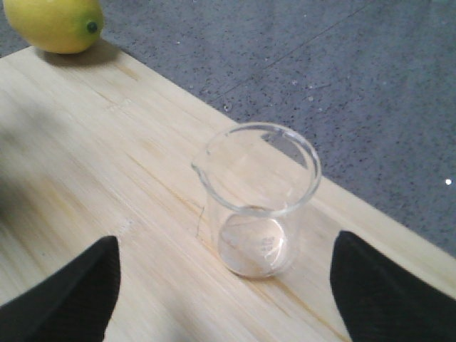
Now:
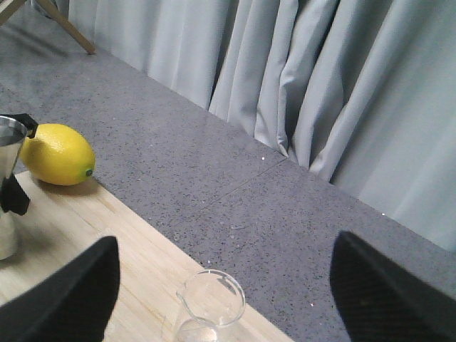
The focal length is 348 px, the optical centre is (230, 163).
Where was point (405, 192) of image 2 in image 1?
out of view
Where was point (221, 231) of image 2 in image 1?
[293, 93]
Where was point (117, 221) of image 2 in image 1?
[140, 91]
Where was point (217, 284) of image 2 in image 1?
[283, 158]
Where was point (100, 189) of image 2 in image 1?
[121, 54]
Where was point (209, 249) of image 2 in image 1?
[276, 117]
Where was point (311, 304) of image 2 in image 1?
[447, 181]
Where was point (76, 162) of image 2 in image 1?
[68, 11]
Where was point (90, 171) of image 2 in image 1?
[93, 24]
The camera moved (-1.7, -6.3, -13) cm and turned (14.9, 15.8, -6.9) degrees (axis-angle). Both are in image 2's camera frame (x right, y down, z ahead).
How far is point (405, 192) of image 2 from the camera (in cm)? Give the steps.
Match in image 1: out of view, so can't triangulate
Estimated depth: about 55.1 cm
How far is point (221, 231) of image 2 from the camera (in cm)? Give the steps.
Match in image 1: (293, 93)
Lens distortion: small
Corrected for the turn = (293, 93) rotated by (-14.9, -15.8, 6.9) degrees = (198, 187)
Shift in y = 187 - 231 = -44 px
Pixels from centre = 187 - 163 = 24 px
Depth = (focal length * move down - pixels from centre * move ahead) / shift = (348 * (-6.3) - 24 * (-13)) / (-44) = (-2192.4 - (-312)) / (-44) = -1880.4 / (-44) = 42.7 cm
